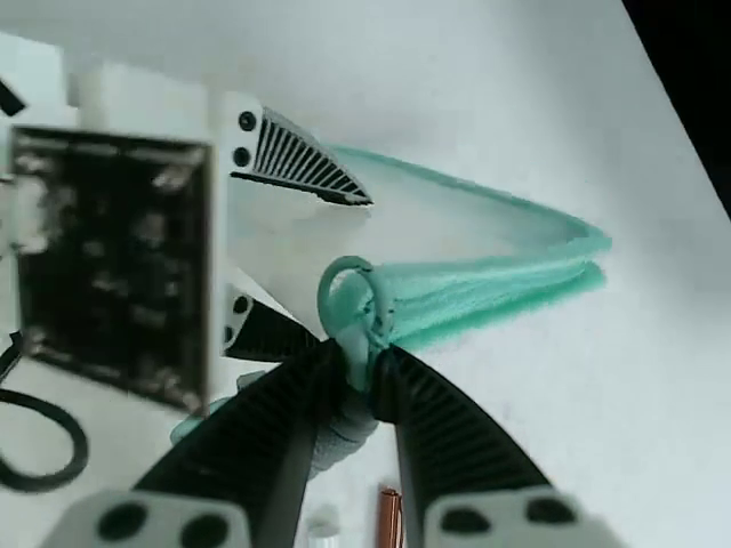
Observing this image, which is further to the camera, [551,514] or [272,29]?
[272,29]

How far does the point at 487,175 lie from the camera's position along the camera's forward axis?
1.347ft

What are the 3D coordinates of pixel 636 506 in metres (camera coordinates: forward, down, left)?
(0.409, 0.184, -0.206)

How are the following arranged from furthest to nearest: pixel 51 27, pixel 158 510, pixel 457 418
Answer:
1. pixel 51 27
2. pixel 457 418
3. pixel 158 510

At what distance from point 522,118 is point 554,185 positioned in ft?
0.203

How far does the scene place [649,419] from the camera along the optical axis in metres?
0.425

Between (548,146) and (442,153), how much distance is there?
99 mm

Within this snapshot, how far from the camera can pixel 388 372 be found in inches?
4.65

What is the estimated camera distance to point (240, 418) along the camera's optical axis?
0.099 metres

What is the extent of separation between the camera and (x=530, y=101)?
0.434 metres

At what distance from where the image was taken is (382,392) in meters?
0.118

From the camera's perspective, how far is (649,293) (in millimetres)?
441

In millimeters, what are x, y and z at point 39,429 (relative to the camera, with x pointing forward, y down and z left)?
(291, 88, 190)

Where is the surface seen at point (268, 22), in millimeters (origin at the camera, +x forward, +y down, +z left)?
(373, -182, 77)

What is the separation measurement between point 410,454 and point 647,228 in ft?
1.416

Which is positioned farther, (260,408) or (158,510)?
(260,408)

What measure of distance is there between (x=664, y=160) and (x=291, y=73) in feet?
1.108

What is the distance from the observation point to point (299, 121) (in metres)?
0.368

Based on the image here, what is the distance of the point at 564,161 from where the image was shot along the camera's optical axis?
1.427ft

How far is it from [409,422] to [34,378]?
283mm

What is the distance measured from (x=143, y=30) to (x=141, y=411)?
24.8 cm

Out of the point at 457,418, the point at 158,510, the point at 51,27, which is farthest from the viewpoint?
the point at 51,27
